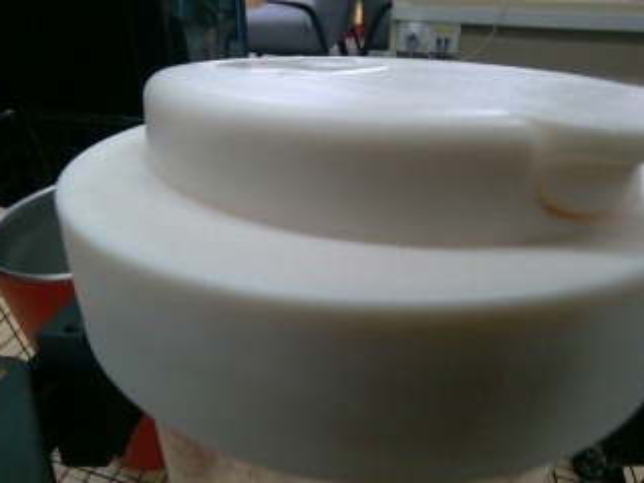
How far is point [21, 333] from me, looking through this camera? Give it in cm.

Approximately 31.0 centimetres.

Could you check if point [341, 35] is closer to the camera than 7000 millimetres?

Yes

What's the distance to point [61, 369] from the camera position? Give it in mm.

About 70 millimetres.

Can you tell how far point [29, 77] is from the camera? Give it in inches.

45.1 inches.

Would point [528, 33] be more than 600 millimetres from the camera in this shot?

Yes

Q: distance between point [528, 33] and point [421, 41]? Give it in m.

That's roughly 0.281 metres.

